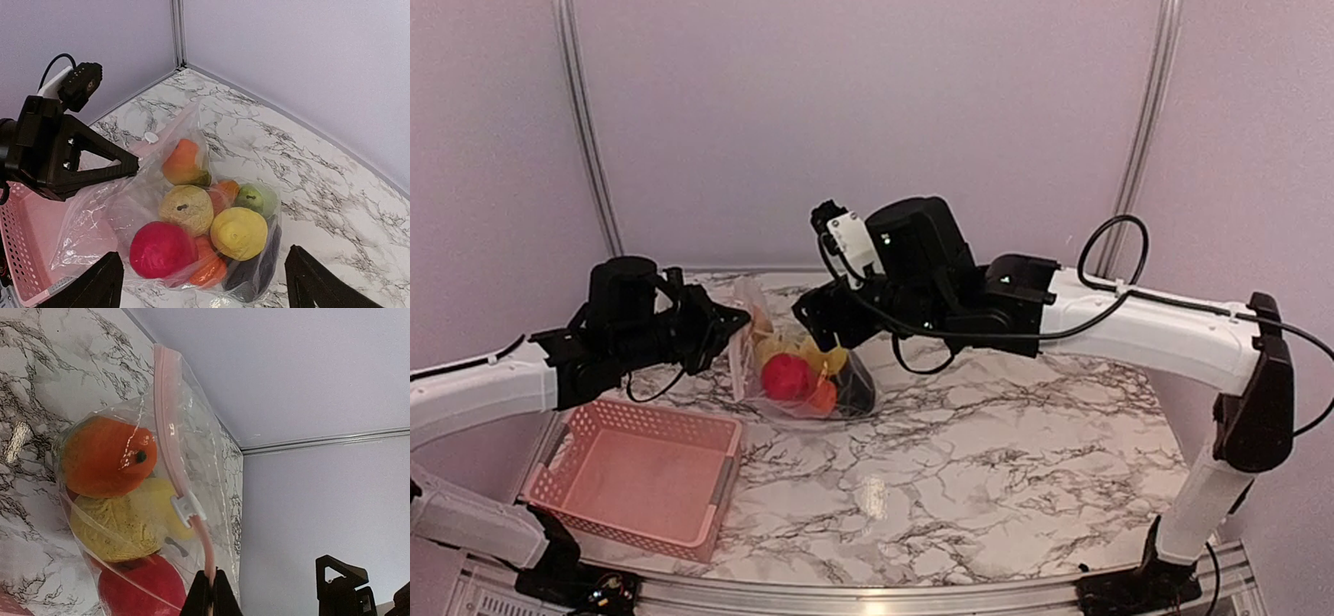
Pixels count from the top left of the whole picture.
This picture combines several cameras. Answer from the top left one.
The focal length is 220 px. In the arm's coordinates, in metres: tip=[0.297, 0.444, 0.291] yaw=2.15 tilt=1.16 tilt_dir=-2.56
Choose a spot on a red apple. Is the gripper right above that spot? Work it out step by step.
Red apple: pixel (162, 248)
Going straight down, the gripper lands at: (203, 295)
Offset right in the picture ~ -0.040 m
Offset up in the picture ~ 0.034 m
Picture right, in the arm's axes = (cos(yaw), sin(yaw)) = (cos(2.15), sin(2.15)) = (-0.547, 0.837)
Picture up, in the arm's axes = (-sin(yaw), cos(yaw)) = (-0.837, -0.547)
Move = offset right * picture right + offset up * picture up = -0.040 * (-0.547, 0.837) + 0.034 * (-0.837, -0.547) = (-0.007, -0.052) m
New position = tip + move = (0.297, 0.444) + (-0.007, -0.052) = (0.290, 0.392) m
Distance to move = sqrt((-0.007)**2 + (-0.052)**2) = 0.052 m
Lined up (within 0.02 m)? 0.052 >= 0.02, so no
